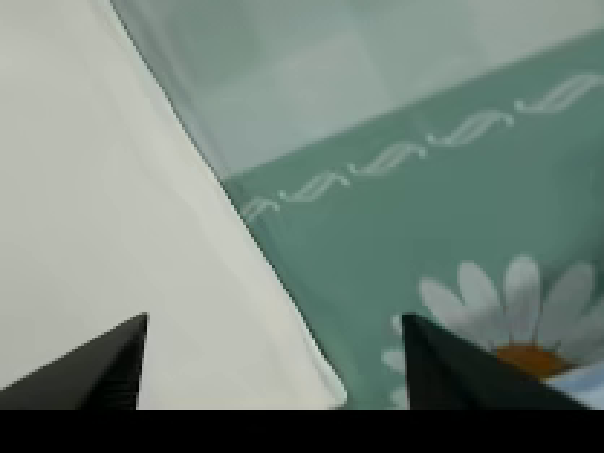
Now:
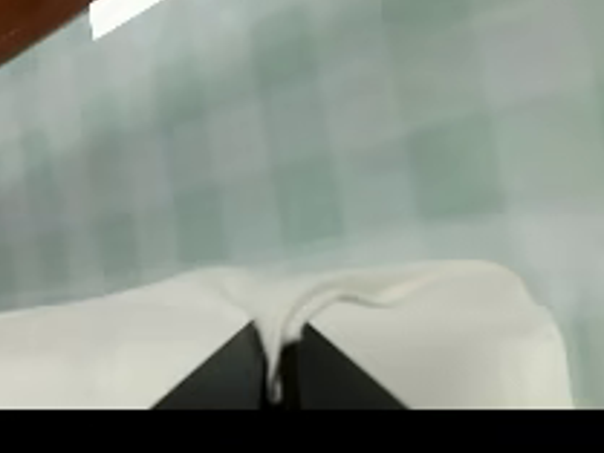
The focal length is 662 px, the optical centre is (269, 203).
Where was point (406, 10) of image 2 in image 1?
out of view
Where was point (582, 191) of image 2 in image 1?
out of view
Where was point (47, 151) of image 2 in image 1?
out of view
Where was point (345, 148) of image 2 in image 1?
out of view
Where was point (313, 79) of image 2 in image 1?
out of view
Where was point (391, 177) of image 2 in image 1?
out of view
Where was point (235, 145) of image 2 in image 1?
out of view
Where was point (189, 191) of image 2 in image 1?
out of view
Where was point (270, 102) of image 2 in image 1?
out of view
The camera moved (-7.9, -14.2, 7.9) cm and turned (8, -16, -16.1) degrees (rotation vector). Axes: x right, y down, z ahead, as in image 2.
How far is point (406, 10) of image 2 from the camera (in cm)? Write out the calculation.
In image 1: out of view, so can't triangulate
Depth ≈ 29.7 cm
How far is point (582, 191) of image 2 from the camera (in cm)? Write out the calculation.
In image 1: out of view, so can't triangulate
Depth ≈ 25.3 cm
